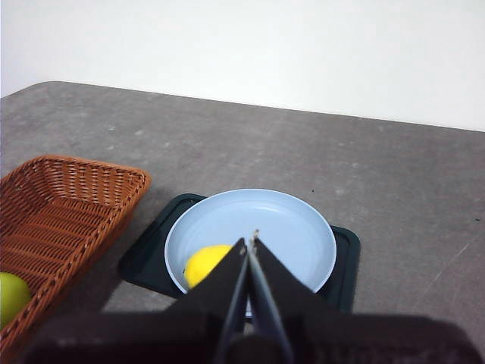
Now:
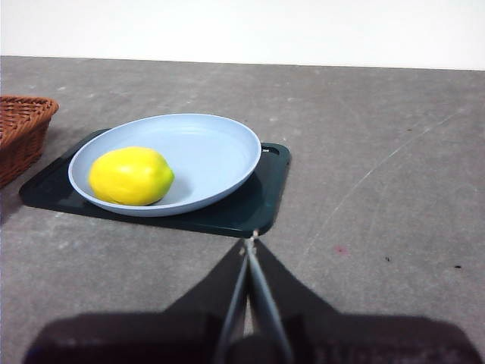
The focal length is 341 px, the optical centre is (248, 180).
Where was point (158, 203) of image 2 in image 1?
hidden
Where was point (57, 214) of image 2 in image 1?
[152, 294]
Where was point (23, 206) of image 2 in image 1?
[123, 281]
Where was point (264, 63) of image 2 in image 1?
[326, 112]
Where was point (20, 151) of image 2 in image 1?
[120, 225]
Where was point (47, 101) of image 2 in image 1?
[141, 175]
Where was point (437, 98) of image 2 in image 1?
out of view
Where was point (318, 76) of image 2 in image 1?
[382, 136]
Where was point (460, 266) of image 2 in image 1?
out of view
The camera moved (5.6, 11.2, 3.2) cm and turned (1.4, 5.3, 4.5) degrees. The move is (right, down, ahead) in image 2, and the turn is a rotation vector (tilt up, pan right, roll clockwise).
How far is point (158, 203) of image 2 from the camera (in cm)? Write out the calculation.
In image 1: hidden, so can't triangulate
Depth ≈ 33.2 cm
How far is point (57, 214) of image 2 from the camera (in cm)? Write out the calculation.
In image 1: (152, 294)
Lens distortion: small
Corrected for the turn = (152, 294) rotated by (-1.4, -5.3, -4.5) degrees = (126, 316)
Shift in y = 316 - 214 = 102 px
Pixels from centre = 316 - 180 = 136 px
Depth = (focal length * move down - pixels from centre * move ahead) / shift = (341 * 11.2 - 136 * 3.2) / 102 = (3819.2 - 435.2) / 102 = 3384 / 102 = 33.2 cm
